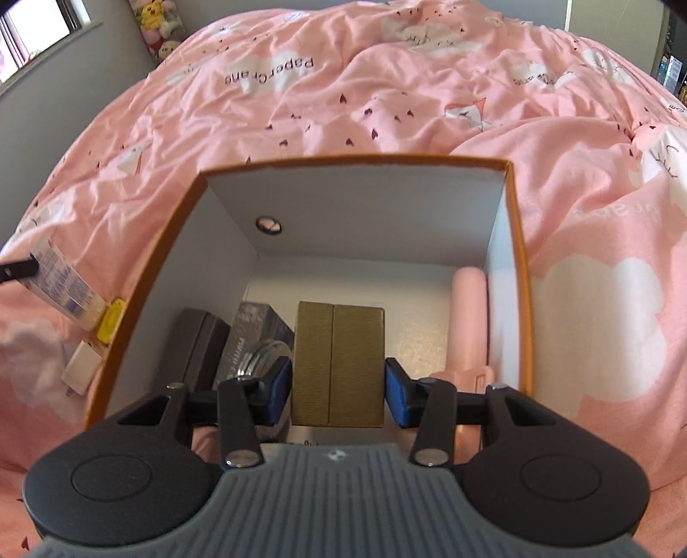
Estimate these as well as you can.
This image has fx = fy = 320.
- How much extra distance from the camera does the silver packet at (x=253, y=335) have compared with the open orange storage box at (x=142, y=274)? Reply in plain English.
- Measured from the camera, the silver packet at (x=253, y=335) sits behind the open orange storage box at (x=142, y=274) by 3.1 cm.
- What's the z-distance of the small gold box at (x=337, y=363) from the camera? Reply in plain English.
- The estimated depth of the small gold box at (x=337, y=363) from the camera is 12.7 cm.
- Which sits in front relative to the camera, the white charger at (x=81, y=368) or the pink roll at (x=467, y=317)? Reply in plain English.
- Measured from the camera, the closer of the white charger at (x=81, y=368) and the pink roll at (x=467, y=317) is the pink roll.
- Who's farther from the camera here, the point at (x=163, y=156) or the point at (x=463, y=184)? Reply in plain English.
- Out of the point at (x=163, y=156) and the point at (x=463, y=184), the one further from the camera is the point at (x=163, y=156).
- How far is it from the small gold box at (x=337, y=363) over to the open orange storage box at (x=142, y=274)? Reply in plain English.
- The 3D distance between the small gold box at (x=337, y=363) and the open orange storage box at (x=142, y=274) comes to 13.8 cm.
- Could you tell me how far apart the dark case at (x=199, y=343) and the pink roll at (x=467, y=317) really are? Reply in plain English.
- The actual distance between the dark case at (x=199, y=343) and the pink roll at (x=467, y=317) is close to 18.2 cm.
